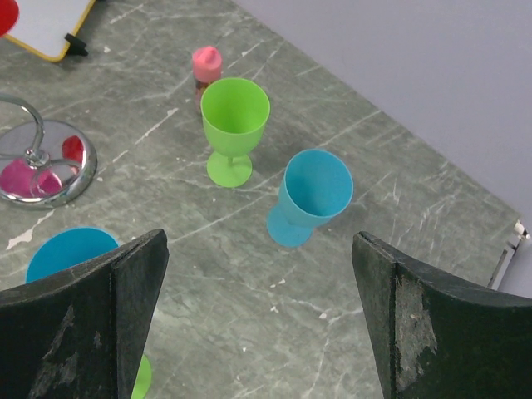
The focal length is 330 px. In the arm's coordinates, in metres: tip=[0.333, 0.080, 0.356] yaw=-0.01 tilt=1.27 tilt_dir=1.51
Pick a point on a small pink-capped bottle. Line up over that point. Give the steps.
Small pink-capped bottle: pixel (205, 57)
Going straight down, the gripper lands at: (233, 297)
Gap right in the picture ≈ -0.057 m
Gap up in the picture ≈ 0.309 m
Picture right, in the arm's axes = (cos(yaw), sin(yaw)) = (cos(-0.01), sin(-0.01)) = (1.000, -0.010)
Picture up, in the arm's axes = (-sin(yaw), cos(yaw)) = (0.010, 1.000)
Move = gap right × picture right + gap up × picture up = -0.057 × (1.000, -0.010) + 0.309 × (0.010, 1.000) = (-0.054, 0.310) m
Target = tip + move = (0.333, 0.080) + (-0.054, 0.310) = (0.279, 0.390) m
Length of the move = √((-0.054)² + 0.310²) = 0.315 m
Lined up already (within 0.02 m)? 0.315 ≥ 0.02, so no
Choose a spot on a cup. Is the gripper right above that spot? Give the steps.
Cup: pixel (317, 189)
Going straight down, the gripper lands at: (233, 297)
Gap right in the picture ≈ 0.101 m
Gap up in the picture ≈ 0.132 m
Picture right, in the arm's axes = (cos(yaw), sin(yaw)) = (cos(-0.01), sin(-0.01)) = (1.000, -0.010)
Picture up, in the arm's axes = (-sin(yaw), cos(yaw)) = (0.010, 1.000)
Move = gap right × picture right + gap up × picture up = 0.101 × (1.000, -0.010) + 0.132 × (0.010, 1.000) = (0.102, 0.131) m
Target = tip + move = (0.333, 0.080) + (0.102, 0.131) = (0.435, 0.211) m
Length of the move = √(0.102² + 0.131²) = 0.166 m
Lined up (within 0.02 m)? 0.166 ≥ 0.02, so no
